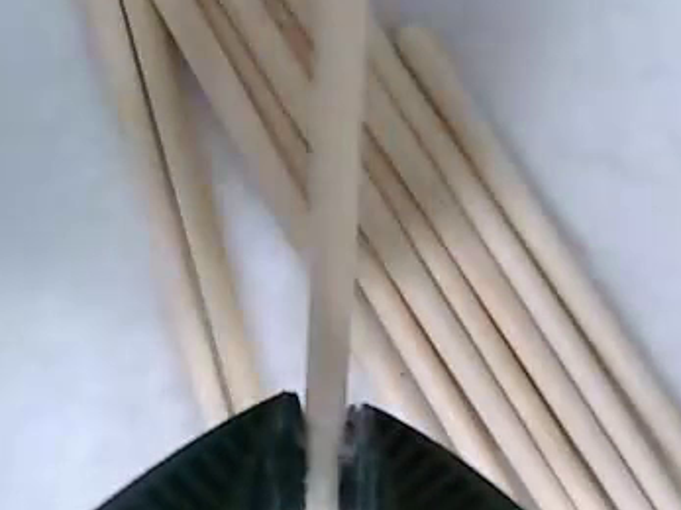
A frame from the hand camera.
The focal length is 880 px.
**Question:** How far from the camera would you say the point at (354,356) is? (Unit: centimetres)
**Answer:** 15.8 cm

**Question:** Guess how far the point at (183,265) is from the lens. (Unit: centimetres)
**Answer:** 15.1 cm

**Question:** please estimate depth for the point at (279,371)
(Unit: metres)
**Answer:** 0.158 m

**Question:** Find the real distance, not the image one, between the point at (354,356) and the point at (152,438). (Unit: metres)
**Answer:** 0.039 m

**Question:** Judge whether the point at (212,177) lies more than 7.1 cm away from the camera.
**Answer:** yes

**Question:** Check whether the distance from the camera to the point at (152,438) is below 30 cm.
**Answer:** yes

